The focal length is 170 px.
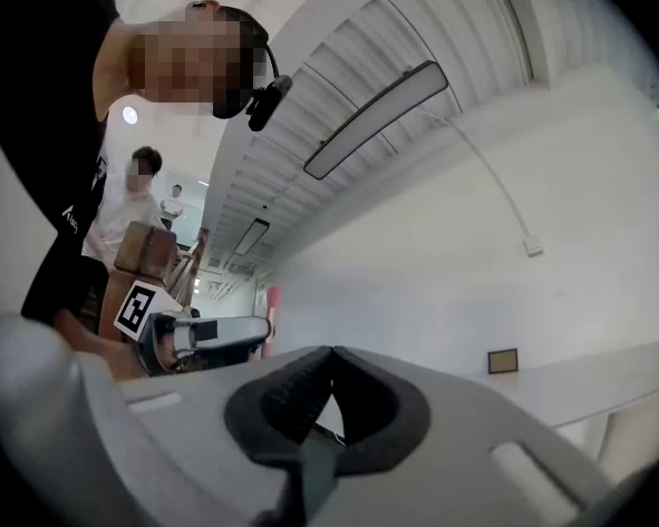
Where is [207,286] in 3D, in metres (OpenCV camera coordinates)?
(-3.468, 0.673, 4.205)

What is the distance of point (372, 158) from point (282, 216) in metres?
1.562

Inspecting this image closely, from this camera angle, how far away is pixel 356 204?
1754 mm

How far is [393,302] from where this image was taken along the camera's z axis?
1.145m

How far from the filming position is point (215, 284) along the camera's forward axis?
14.052 ft

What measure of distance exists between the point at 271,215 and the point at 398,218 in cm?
192.6

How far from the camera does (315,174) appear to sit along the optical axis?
1359 mm

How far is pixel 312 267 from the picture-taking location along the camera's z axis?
81.20 inches

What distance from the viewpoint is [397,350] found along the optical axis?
101.6cm

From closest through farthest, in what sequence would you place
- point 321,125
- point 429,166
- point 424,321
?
point 424,321 → point 429,166 → point 321,125

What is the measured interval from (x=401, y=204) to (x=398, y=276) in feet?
2.020

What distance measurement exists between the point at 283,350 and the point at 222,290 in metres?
3.331

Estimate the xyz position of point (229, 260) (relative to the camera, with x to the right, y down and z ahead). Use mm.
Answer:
(-2265, -72, 3490)

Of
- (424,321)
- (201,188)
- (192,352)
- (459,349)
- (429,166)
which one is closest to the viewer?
(192,352)

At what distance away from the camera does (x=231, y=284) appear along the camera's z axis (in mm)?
4386

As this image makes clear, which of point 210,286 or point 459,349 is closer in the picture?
point 459,349

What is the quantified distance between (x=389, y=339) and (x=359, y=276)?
57.8 centimetres

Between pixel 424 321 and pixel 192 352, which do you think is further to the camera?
pixel 424 321

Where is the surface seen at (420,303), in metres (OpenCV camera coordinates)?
(0.589, 0.261, 0.991)

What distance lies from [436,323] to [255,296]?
345.7cm

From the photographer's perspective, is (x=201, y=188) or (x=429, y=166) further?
(x=201, y=188)

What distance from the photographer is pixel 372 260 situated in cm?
138.5

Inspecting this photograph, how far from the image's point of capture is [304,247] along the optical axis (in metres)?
2.348
